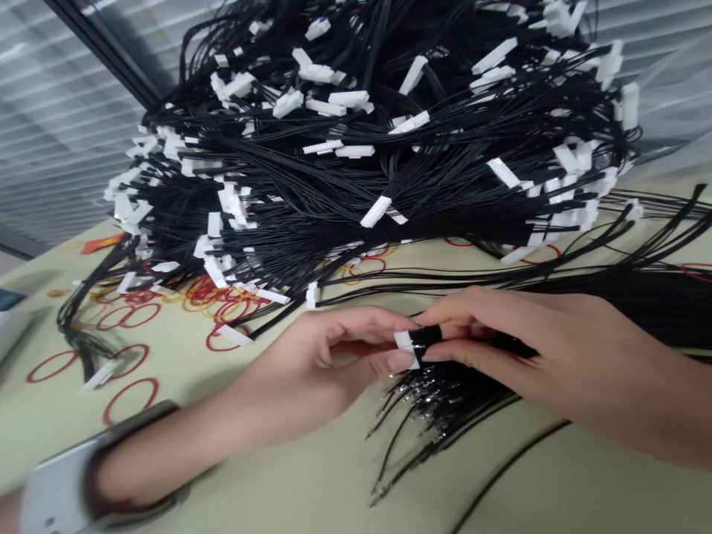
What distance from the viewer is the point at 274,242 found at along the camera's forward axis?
0.209 meters

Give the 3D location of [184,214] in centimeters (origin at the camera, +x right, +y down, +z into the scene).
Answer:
(-20.1, -8.2, 29.3)

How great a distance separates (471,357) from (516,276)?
115mm

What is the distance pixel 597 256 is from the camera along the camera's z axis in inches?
7.01

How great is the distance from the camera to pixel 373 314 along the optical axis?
137mm

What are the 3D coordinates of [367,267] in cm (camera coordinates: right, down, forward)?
(1.3, 0.0, 23.8)

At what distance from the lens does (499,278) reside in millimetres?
186

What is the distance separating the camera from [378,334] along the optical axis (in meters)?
0.155

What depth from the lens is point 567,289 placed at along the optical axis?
151 millimetres

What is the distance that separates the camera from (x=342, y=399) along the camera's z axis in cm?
10.6

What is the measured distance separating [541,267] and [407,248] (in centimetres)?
12.1

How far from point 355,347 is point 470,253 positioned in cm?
15.3

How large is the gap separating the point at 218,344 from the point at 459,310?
0.672 feet

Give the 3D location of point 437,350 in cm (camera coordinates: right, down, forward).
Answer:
(4.4, 5.9, 12.3)

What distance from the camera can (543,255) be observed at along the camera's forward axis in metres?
0.192

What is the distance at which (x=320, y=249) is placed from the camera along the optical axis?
0.721ft

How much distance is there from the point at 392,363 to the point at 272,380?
6.2 cm
